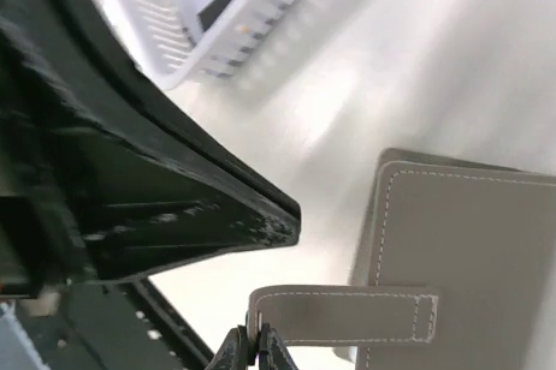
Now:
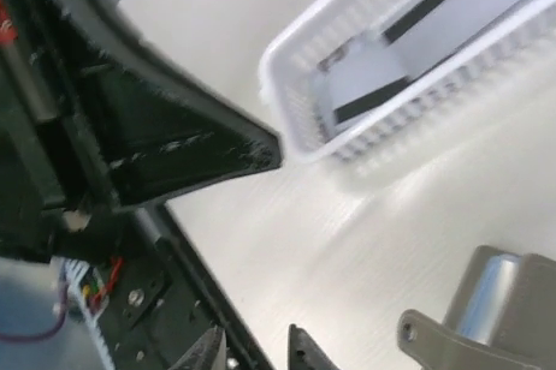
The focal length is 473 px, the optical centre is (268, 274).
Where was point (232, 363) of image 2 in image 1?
[154, 334]
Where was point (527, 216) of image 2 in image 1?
[432, 103]
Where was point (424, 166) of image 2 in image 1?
[309, 65]
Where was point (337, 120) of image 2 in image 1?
[203, 28]
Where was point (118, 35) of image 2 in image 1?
moved
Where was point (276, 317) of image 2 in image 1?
[186, 275]
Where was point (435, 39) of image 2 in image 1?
out of view
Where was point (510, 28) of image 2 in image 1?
out of view
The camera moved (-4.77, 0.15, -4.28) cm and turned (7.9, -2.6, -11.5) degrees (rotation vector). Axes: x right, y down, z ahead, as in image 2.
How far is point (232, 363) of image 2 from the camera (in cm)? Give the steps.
In image 1: (154, 334)
Lens distortion: small
With the camera's turn undone = (154, 334) rotated by (-7.9, 2.6, 11.5) degrees = (158, 378)
Parallax in x = 158 − 232 = -74 px
Pixels from centre = 158 − 268 = -110 px
Depth = (focal length × move right − pixels from centre × move ahead) / parallax = (473 × (-4.77) − (-110) × (-4.28)) / (-74) = (-2256.21 − 470.8) / (-74) = -2727.01 / (-74) = 36.9 cm
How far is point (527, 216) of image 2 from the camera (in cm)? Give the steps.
In image 1: (432, 103)
Lens distortion: small
With the camera's turn undone = (432, 103) rotated by (-7.9, 2.6, 11.5) degrees = (474, 208)
Parallax in x = 474 − 527 = -53 px
Pixels from centre = 474 − 268 = 206 px
Depth = (focal length × move right − pixels from centre × move ahead) / parallax = (473 × (-4.77) − 206 × (-4.28)) / (-53) = (-2256.21 − (-881.68)) / (-53) = -1374.53 / (-53) = 25.9 cm
